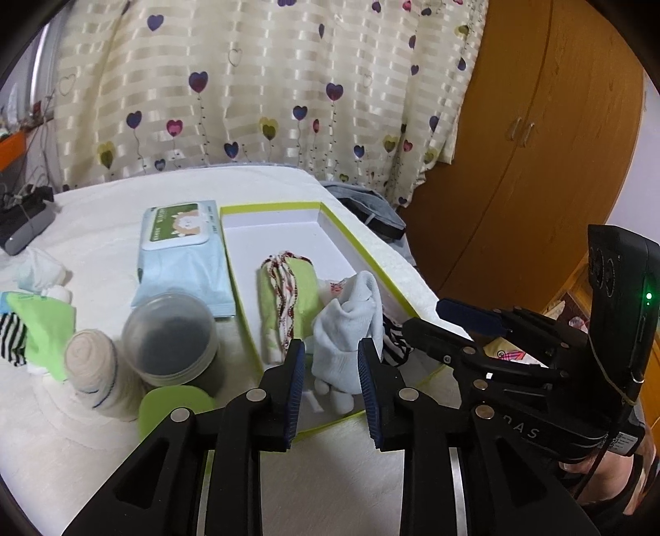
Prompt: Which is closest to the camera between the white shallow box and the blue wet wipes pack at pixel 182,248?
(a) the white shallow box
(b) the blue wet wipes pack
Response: b

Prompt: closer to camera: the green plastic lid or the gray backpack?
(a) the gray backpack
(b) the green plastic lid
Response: b

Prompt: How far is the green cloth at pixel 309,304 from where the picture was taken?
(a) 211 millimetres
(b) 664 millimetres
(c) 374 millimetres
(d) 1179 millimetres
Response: a

